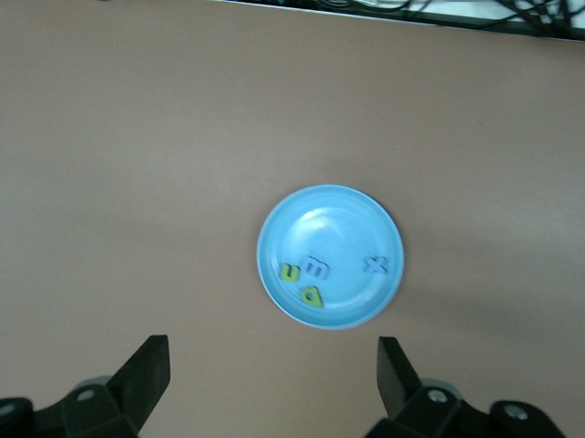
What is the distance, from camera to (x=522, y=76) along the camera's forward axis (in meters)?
0.460

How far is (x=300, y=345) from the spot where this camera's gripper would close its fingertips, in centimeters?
37.9

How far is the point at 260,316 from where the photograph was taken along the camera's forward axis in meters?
0.532

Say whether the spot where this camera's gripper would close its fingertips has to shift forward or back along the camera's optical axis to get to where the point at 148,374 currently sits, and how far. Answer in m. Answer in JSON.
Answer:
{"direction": "back", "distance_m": 0.035}

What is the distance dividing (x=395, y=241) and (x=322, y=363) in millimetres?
211

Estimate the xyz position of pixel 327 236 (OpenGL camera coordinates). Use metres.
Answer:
(0.046, -0.020, -0.506)

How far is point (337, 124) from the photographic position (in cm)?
50.1

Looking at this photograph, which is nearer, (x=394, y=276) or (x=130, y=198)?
(x=394, y=276)

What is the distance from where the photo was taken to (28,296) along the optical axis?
594 mm

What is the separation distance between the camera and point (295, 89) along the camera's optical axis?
508 mm

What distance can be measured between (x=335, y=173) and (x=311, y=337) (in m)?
0.241

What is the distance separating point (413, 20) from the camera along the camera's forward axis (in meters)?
0.483

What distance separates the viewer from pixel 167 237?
0.550m

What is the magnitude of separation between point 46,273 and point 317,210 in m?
0.467

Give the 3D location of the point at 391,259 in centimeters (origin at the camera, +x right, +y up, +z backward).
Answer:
(13.1, -5.0, -48.3)

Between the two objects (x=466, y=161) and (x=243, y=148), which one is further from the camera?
(x=243, y=148)

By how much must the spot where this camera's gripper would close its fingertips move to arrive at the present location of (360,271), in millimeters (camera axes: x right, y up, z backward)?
(102, -6, -335)

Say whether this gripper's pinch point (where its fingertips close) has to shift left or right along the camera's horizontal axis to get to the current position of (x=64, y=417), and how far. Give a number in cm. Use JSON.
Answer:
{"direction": "left", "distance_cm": 5.3}

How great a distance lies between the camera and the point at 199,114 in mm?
533

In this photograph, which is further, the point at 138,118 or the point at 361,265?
the point at 138,118

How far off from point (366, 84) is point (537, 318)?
394mm

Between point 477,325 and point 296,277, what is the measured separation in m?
0.258

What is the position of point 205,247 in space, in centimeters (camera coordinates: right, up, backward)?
(-13.8, -3.8, -54.1)

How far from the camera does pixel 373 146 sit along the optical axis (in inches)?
19.48

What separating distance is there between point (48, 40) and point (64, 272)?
37.7 cm
